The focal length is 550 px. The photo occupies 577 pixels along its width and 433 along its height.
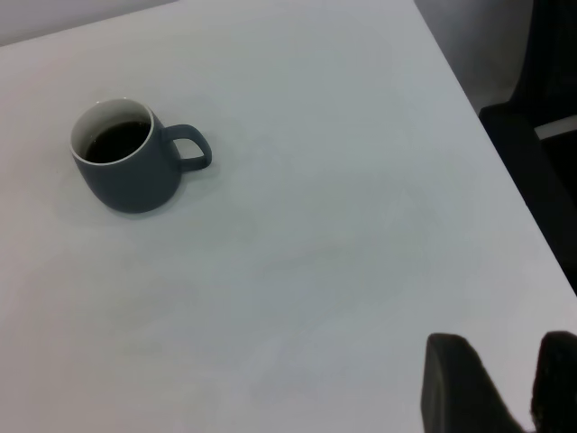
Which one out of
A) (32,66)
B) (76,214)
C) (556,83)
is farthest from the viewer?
(556,83)

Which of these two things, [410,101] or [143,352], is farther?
[410,101]

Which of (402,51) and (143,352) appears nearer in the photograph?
(143,352)

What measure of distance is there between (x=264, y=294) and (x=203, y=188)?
13.7 cm

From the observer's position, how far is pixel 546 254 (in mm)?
506

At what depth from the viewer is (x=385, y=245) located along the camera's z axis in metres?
0.52

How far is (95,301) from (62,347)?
0.159 feet

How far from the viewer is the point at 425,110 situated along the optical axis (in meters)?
0.60

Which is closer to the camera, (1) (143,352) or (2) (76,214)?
(1) (143,352)

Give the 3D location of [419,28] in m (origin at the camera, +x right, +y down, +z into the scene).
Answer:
(0.163, -0.231, 0.662)

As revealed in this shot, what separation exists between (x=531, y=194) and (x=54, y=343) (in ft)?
2.04

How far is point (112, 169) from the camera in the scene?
1.628 feet

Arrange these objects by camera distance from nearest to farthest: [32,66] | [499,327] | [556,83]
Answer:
[499,327]
[32,66]
[556,83]

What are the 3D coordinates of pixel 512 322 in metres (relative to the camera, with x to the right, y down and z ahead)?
(0.198, 0.088, 0.478)

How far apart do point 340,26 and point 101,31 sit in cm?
30.1

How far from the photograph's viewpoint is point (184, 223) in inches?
21.74

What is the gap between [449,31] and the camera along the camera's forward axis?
0.81m

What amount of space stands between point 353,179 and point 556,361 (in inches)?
17.78

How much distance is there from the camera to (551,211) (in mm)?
741

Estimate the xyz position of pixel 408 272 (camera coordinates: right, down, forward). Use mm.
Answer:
(116, 48, 508)

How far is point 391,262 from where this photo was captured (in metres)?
0.51

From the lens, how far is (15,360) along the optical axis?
1.623ft

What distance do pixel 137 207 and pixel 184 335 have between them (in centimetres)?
14.3
